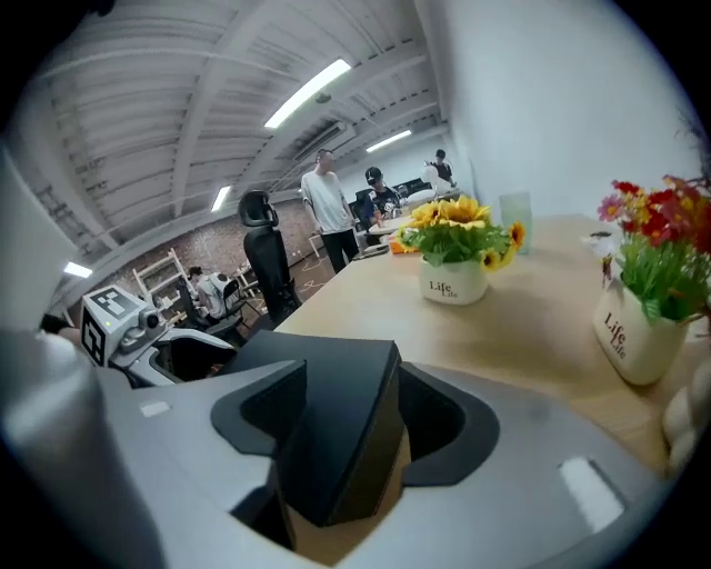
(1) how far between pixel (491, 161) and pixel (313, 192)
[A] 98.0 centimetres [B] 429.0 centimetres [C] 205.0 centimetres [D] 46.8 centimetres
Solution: C
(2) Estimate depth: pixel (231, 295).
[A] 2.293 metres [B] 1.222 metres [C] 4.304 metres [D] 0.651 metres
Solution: A
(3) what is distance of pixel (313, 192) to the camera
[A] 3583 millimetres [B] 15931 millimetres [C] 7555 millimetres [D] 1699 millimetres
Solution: D
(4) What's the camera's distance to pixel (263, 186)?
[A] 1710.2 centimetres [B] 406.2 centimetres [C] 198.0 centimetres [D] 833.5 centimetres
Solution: B
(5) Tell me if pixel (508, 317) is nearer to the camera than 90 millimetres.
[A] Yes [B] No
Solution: B
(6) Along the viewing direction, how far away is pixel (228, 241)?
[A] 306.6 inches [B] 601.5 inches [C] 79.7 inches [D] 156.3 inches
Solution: D
